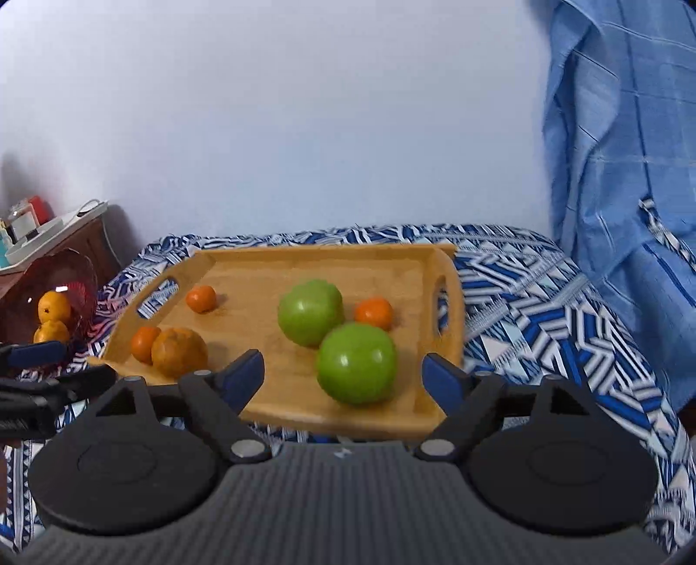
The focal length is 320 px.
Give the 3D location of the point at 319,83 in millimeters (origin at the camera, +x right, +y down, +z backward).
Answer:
(-40, -320, -469)

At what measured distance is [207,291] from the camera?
349 millimetres

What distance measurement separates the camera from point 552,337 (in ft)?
0.868

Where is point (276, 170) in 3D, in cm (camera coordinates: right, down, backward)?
(-12.1, -19.4, -56.1)

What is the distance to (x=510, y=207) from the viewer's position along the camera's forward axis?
54.1cm

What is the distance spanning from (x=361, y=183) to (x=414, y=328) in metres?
0.344

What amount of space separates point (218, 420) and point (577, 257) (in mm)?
575

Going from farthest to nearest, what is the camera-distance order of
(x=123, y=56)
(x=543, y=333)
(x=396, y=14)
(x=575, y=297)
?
1. (x=123, y=56)
2. (x=396, y=14)
3. (x=575, y=297)
4. (x=543, y=333)

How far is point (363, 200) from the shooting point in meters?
0.574

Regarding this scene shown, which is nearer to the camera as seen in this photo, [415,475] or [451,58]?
[415,475]

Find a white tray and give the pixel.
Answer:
(47, 235)

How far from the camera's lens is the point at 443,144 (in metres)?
0.501

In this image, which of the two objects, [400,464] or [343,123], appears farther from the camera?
[343,123]

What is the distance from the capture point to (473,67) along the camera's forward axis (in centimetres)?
41.8

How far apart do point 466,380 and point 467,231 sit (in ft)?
1.463

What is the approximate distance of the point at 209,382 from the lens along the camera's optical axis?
0.298 feet

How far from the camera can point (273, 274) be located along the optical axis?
40.6 centimetres

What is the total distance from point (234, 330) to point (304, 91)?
1.320 feet
